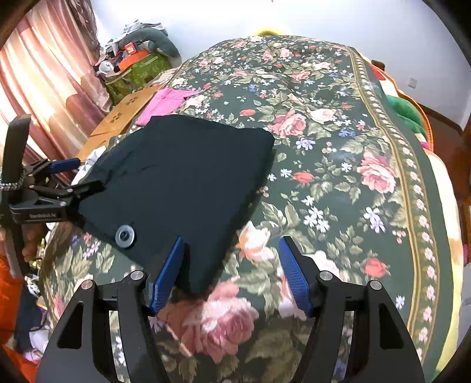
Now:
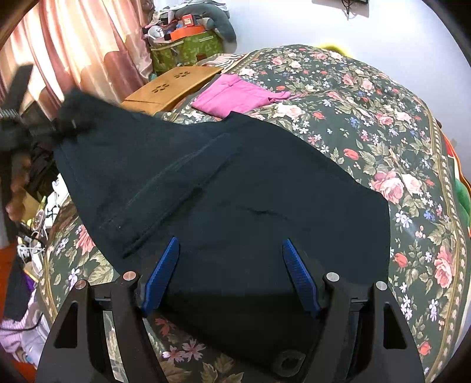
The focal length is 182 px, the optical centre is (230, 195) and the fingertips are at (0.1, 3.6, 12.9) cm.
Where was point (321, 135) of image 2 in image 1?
[218, 109]
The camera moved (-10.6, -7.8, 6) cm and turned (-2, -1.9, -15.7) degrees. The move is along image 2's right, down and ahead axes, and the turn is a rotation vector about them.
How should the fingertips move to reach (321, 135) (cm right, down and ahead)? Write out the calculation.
Match in image 1: (218, 109)
Lens distortion: too large to triangulate
Depth ≈ 24.3 cm
Right of the camera ≈ 14.0 cm
Down from the camera ≈ -9.2 cm
Offset = (right, down, depth) − fingertips = (14.0, -9.2, 24.3) − (0.1, 3.6, 12.9) = (13.9, -12.8, 11.4) cm
Would closing now pinch that exact spot? no
